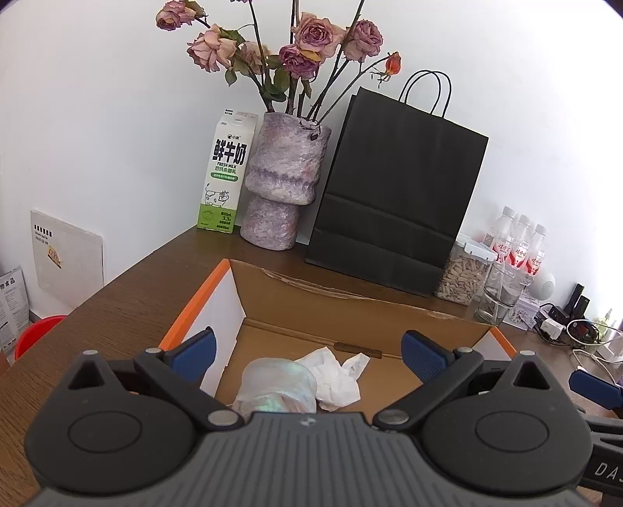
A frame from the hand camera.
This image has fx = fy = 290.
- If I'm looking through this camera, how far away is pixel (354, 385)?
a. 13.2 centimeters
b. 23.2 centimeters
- b.
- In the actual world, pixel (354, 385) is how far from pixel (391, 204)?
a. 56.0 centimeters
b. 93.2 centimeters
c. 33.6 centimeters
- c.
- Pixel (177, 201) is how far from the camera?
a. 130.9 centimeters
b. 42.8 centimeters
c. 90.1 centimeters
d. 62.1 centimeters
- d.
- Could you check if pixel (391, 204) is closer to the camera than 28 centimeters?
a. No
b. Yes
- a.
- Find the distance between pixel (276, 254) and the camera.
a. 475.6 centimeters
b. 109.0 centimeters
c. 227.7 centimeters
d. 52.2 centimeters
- d.
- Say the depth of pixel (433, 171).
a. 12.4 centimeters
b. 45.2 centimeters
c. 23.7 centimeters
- b.
